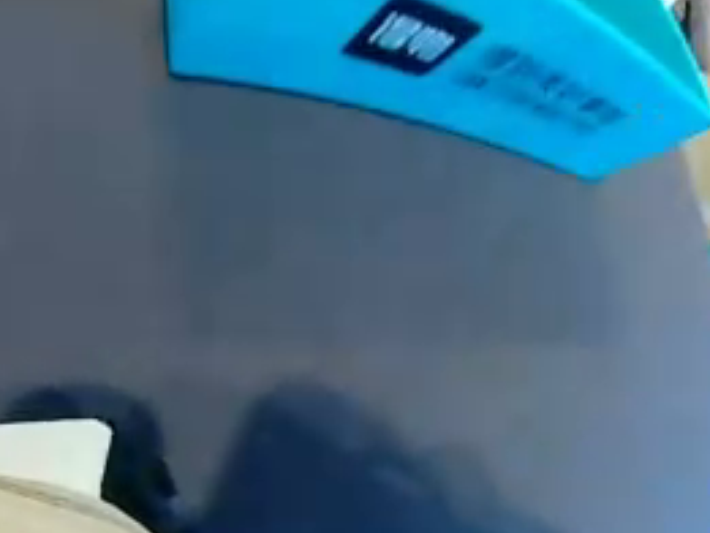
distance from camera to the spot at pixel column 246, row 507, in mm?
230 millimeters

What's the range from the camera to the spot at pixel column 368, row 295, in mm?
302 millimeters

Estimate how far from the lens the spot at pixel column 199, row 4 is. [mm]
244 millimeters

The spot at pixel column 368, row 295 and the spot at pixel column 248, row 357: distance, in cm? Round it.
8 centimeters

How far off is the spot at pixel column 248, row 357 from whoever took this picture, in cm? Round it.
25 centimeters

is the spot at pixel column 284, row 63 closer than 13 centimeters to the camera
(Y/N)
N

